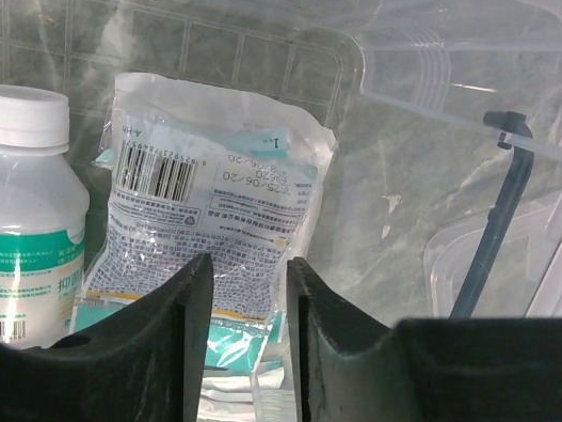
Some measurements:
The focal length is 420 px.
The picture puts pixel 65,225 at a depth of 0.147 m.
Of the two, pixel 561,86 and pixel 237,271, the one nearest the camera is pixel 237,271.
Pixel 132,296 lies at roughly 0.158 m from the camera.
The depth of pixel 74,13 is 0.157 m.
